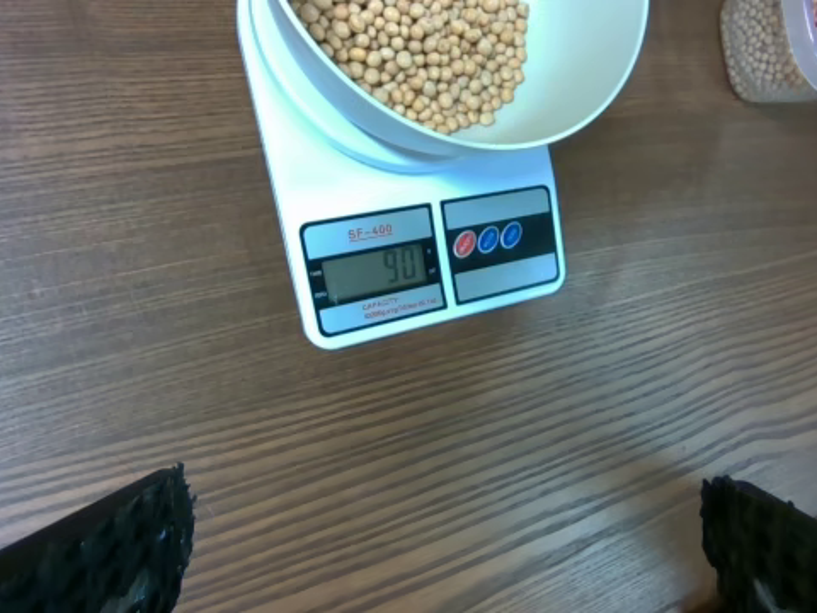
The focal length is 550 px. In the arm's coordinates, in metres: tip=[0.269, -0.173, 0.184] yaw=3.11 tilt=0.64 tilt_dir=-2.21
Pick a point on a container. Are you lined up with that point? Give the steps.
Container: at (783, 70)
Where the gripper would land if it went straight down: (308, 393)
Gap right in the picture ≈ 0.289 m
Gap up in the picture ≈ 0.202 m
Picture right, in the arm's axes = (cos(yaw), sin(yaw)) = (cos(3.11), sin(3.11)) = (-1.000, 0.032)
Picture up, in the arm's axes = (-sin(yaw), cos(yaw)) = (-0.032, -1.000)
Move = gap right × picture right + gap up × picture up = 0.289 × (-1.000, 0.032) + 0.202 × (-0.032, -1.000) = (-0.295, -0.193) m
Target = tip + move = (0.269, -0.173) + (-0.295, -0.193) = (-0.026, -0.366) m
Distance to move = √((-0.295)² + (-0.193)²) = 0.353 m
Lined up (within 0.02 m)? 0.353 ≥ 0.02, so no
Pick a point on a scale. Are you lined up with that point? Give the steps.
Scale: at (422, 235)
Where the gripper would land if it went straight down: (308, 393)
Gap right in the picture ≈ 0.053 m
Gap up in the picture ≈ 0.080 m
Picture right, in the arm's axes = (cos(yaw), sin(yaw)) = (cos(3.11), sin(3.11)) = (-1.000, 0.032)
Picture up, in the arm's axes = (-sin(yaw), cos(yaw)) = (-0.032, -1.000)
Move = gap right × picture right + gap up × picture up = 0.053 × (-1.000, 0.032) + 0.080 × (-0.032, -1.000) = (-0.056, -0.078) m
Target = tip + move = (0.269, -0.173) + (-0.056, -0.078) = (0.213, -0.251) m
Distance to move = √((-0.056)² + (-0.078)²) = 0.096 m
Lined up (within 0.02 m)? 0.096 ≥ 0.02, so no
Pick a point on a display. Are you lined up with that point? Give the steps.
Display: at (382, 271)
Where the gripper would land if it went straight down: (308, 393)
Gap right in the picture ≈ 0.032 m
Gap up in the picture ≈ 0.061 m
Picture right, in the arm's axes = (cos(yaw), sin(yaw)) = (cos(3.11), sin(3.11)) = (-1.000, 0.032)
Picture up, in the arm's axes = (-sin(yaw), cos(yaw)) = (-0.032, -1.000)
Move = gap right × picture right + gap up × picture up = 0.032 × (-1.000, 0.032) + 0.061 × (-0.032, -1.000) = (-0.034, -0.060) m
Target = tip + move = (0.269, -0.173) + (-0.034, -0.060) = (0.235, -0.233) m
Distance to move = √((-0.034)² + (-0.060)²) = 0.069 m
Lined up (within 0.02 m)? 0.069 ≥ 0.02, so no
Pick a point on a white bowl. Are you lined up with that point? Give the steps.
White bowl: at (586, 33)
Where the gripper would land if it went straight down: (308, 393)
Gap right in the picture ≈ 0.115 m
Gap up in the picture ≈ 0.173 m
Picture right, in the arm's axes = (cos(yaw), sin(yaw)) = (cos(3.11), sin(3.11)) = (-1.000, 0.032)
Picture up, in the arm's axes = (-sin(yaw), cos(yaw)) = (-0.032, -1.000)
Move = gap right × picture right + gap up × picture up = 0.115 × (-1.000, 0.032) + 0.173 × (-0.032, -1.000) = (-0.121, -0.169) m
Target = tip + move = (0.269, -0.173) + (-0.121, -0.169) = (0.148, -0.342) m
Distance to move = √((-0.121)² + (-0.169)²) = 0.208 m
Lined up (within 0.02 m)? 0.208 ≥ 0.02, so no
